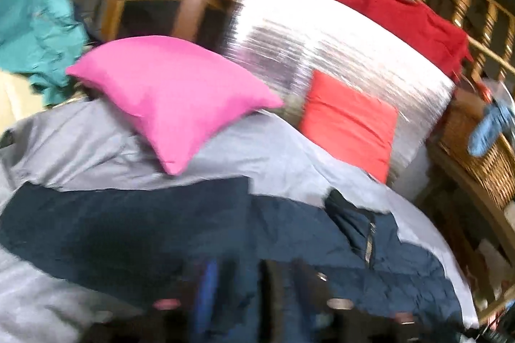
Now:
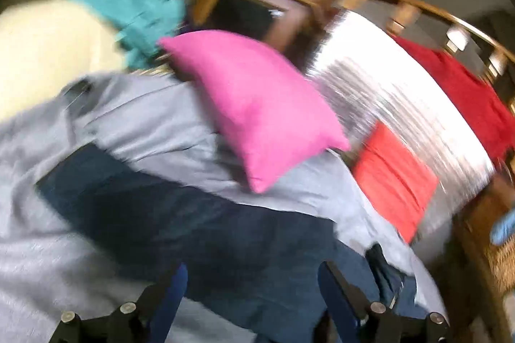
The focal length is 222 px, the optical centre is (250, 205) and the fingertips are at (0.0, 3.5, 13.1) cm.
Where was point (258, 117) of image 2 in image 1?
[156, 104]
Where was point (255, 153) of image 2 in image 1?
[161, 138]
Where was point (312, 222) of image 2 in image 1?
[218, 185]
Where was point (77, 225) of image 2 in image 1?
[23, 254]
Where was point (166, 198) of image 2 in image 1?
[83, 206]
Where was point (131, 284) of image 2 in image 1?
[67, 292]
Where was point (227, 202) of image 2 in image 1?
[139, 192]
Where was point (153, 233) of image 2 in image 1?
[72, 240]
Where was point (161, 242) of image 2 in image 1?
[78, 245]
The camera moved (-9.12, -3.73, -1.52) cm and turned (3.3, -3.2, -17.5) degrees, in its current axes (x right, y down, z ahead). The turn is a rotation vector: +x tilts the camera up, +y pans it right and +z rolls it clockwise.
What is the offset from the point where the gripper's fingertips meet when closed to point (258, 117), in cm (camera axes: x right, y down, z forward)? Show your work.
Match in image 1: (156, 104)
Lens distortion: too large to triangulate
Depth ~ 33.1 cm
Right of the camera ~ 1.3 cm
Down from the camera ~ -14.0 cm
Offset = (right, down, depth) - fingertips = (1.3, -14.0, 33.1) - (0.0, 3.5, 13.1) = (1.3, -17.5, 20.0) cm
Between the fingers? no
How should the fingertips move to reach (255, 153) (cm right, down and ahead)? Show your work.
Match in image 1: (161, 138)
Lens distortion: too large to triangulate
Depth ~ 33.8 cm
Right of the camera ~ 0.7 cm
Down from the camera ~ -8.2 cm
Offset = (right, down, depth) - fingertips = (0.7, -8.2, 33.8) - (0.0, 3.5, 13.1) = (0.7, -11.7, 20.7) cm
Between the fingers? no
